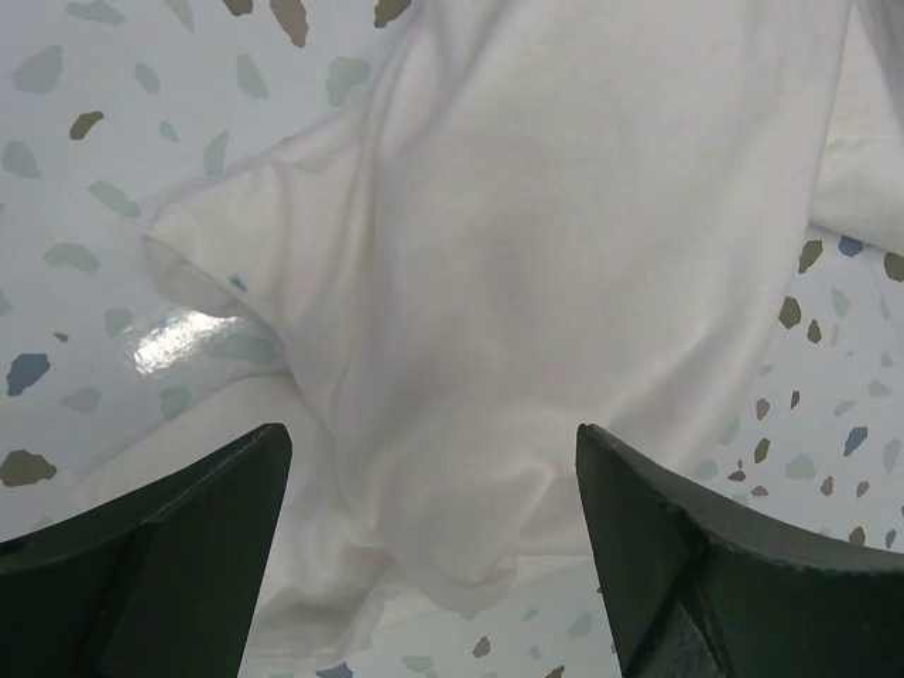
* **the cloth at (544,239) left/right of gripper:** Right.
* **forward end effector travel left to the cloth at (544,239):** 0.084 m.
